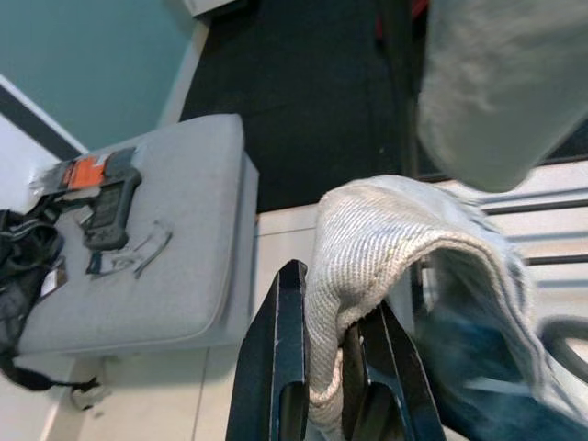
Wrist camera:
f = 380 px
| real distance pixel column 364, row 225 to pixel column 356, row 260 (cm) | 1 |
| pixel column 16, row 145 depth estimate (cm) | 92 |
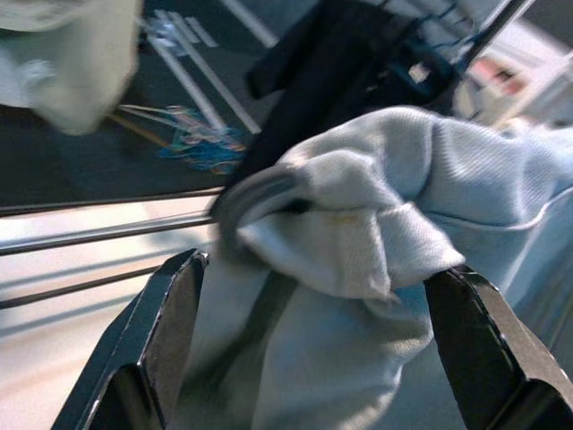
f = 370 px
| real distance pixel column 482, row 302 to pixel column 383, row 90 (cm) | 72 |
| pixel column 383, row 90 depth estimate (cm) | 74 |
